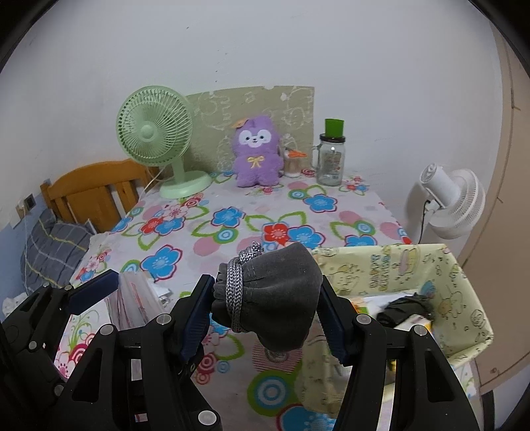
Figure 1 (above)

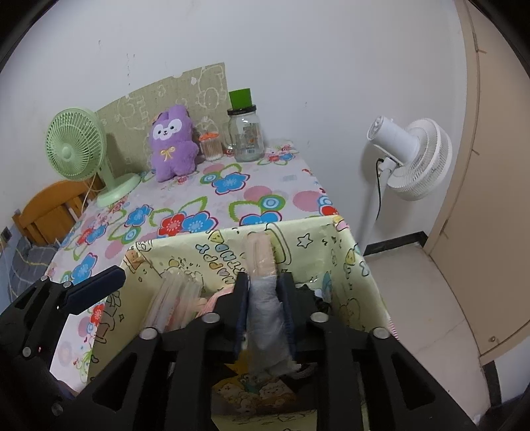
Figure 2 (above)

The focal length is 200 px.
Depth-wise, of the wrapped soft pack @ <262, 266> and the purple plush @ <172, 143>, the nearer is the wrapped soft pack.
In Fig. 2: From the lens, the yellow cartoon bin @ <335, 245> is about 6.4 inches away.
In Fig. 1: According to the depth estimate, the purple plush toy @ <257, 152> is 20.9 inches from the camera.
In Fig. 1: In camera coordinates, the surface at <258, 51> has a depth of 17.7 inches.
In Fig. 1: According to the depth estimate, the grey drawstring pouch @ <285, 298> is 3.5 inches from the camera.
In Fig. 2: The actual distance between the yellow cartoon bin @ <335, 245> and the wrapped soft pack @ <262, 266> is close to 2.9 inches.
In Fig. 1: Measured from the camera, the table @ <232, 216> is 17.8 inches away.
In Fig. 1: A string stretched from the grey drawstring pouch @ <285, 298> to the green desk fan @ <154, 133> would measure 18.8 inches.
